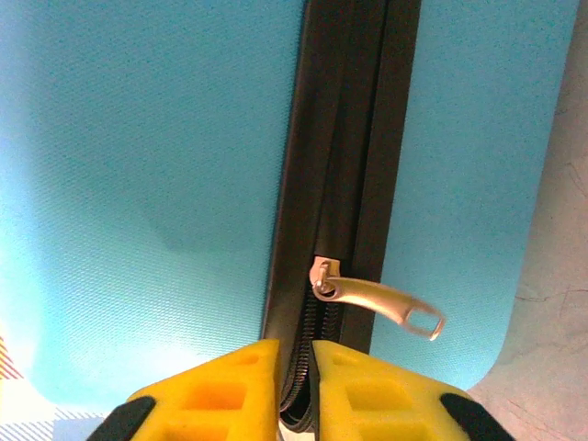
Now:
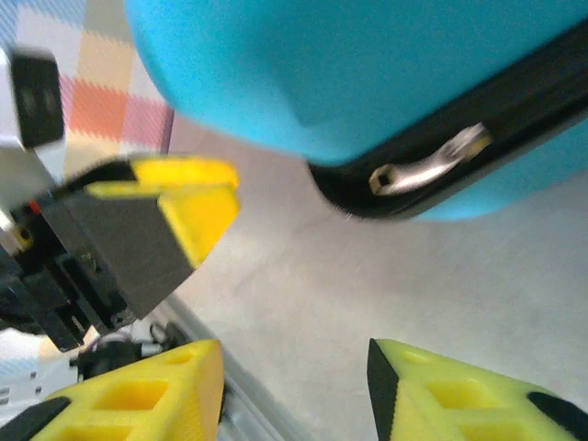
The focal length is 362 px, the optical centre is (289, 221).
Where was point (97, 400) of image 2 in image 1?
on the gripper
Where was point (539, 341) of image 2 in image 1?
out of view
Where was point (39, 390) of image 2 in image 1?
out of view
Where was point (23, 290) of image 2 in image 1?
out of view
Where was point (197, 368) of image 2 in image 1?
on the gripper
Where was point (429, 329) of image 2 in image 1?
out of view
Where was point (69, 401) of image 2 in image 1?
on the gripper
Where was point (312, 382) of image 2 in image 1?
out of view
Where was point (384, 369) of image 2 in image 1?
on the gripper
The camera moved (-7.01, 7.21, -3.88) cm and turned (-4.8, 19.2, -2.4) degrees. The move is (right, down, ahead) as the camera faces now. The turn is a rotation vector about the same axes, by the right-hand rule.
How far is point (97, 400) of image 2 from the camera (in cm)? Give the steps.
In image 1: it moves with the camera, so can't triangulate
Depth by eye ≈ 6.4 cm
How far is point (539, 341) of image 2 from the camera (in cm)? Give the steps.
In image 1: out of view, so can't triangulate
Depth by eye ≈ 19.2 cm
